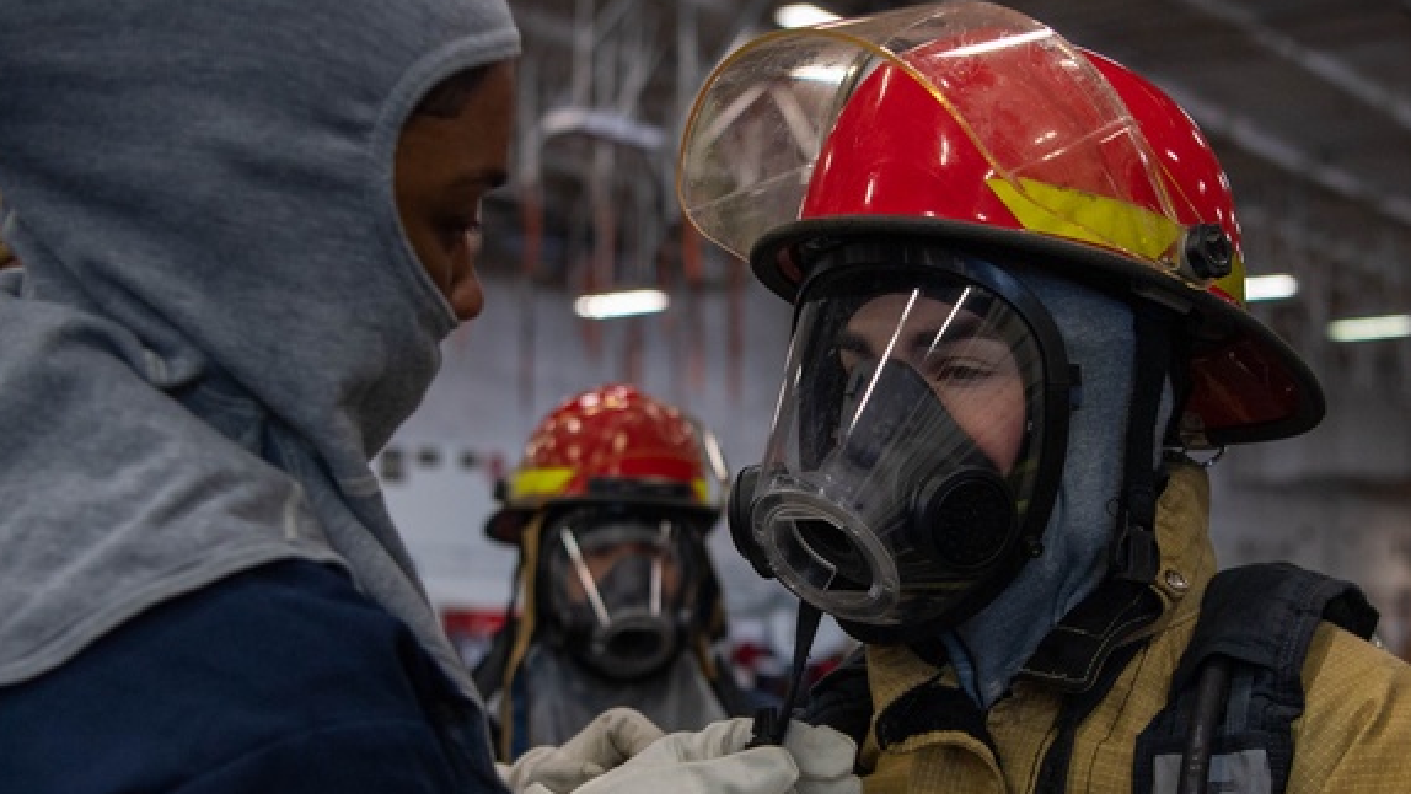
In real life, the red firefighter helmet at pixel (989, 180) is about 0.4 meters long.
